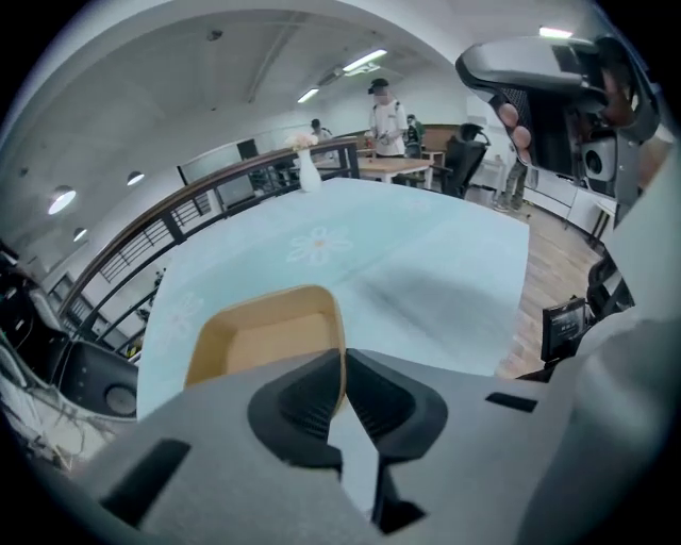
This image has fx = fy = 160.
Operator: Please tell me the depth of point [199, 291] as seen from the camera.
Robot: Depth: 299 millimetres.
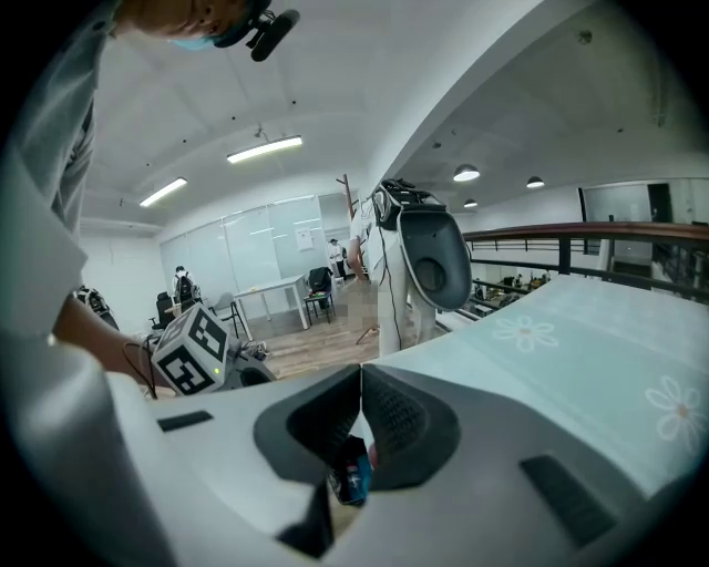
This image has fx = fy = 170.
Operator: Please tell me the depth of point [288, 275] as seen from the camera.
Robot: Depth: 3299 millimetres.
